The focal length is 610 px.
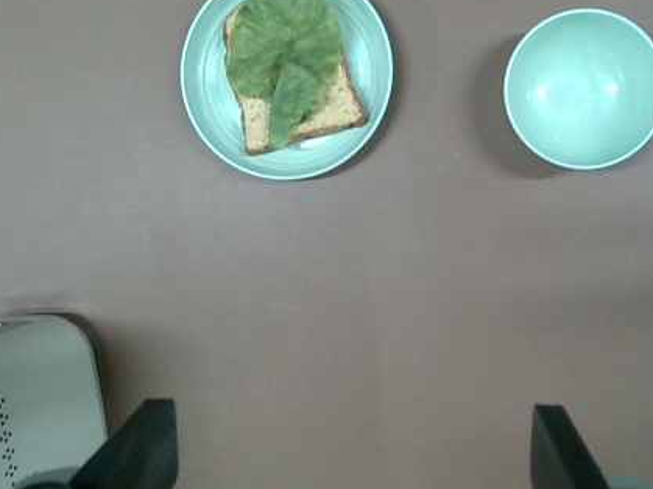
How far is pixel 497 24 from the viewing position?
1.757 ft

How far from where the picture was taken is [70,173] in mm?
626

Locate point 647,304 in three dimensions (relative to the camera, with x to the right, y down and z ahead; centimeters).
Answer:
(29.7, 5.6, 53.2)

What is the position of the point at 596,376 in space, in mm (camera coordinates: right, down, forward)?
(252, 123, 546)

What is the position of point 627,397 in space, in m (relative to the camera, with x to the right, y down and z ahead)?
(0.281, 0.144, 0.543)

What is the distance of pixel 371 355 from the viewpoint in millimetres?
585

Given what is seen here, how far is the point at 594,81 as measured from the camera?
51.4 centimetres

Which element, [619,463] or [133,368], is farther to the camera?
[133,368]

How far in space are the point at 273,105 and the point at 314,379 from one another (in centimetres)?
26.3

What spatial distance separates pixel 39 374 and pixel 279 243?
0.23 m

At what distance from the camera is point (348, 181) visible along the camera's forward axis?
1.887ft

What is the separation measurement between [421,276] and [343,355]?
10.8 cm

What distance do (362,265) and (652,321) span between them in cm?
27.5

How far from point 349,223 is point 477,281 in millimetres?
133

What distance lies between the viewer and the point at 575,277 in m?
0.54

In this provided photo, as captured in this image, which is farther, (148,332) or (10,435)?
(148,332)

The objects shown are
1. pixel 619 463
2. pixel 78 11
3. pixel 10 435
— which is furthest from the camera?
pixel 78 11

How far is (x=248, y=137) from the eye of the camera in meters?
0.56

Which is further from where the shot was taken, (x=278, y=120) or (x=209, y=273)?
(x=209, y=273)

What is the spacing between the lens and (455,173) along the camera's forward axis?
0.56m

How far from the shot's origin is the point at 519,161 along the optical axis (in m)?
0.54

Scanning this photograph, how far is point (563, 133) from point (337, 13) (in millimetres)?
234

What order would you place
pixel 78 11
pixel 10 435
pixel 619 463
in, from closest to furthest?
1. pixel 10 435
2. pixel 619 463
3. pixel 78 11
